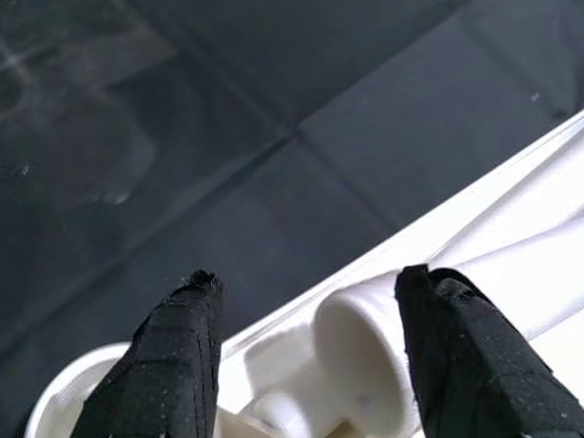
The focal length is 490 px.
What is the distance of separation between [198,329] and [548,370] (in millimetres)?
52

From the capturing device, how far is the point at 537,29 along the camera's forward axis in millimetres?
371

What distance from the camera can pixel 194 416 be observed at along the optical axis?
0.225 ft

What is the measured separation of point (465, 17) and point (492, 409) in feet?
1.134

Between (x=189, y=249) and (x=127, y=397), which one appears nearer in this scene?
(x=127, y=397)

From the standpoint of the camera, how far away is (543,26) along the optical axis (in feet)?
1.233

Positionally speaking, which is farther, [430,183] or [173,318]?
[430,183]

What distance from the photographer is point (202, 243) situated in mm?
211

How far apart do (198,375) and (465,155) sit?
0.248 meters

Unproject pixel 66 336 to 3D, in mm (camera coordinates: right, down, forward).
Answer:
(-86, 45, 178)

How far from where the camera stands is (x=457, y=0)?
357mm

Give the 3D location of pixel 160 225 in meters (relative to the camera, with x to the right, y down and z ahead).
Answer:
(-0.058, 0.003, 0.210)

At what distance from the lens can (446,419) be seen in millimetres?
76

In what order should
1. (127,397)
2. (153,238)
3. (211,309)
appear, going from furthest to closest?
(153,238) > (211,309) > (127,397)

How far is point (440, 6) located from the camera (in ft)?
1.138

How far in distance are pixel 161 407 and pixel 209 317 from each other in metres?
0.024

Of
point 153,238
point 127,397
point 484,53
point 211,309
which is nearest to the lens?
point 127,397

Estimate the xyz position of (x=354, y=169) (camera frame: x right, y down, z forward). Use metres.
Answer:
(0.033, -0.026, 0.256)

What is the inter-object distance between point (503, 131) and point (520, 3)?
143 millimetres

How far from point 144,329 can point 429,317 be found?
0.159ft

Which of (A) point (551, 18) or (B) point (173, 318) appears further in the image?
(A) point (551, 18)

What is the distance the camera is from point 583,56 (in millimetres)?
374

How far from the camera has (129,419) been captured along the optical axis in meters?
0.060
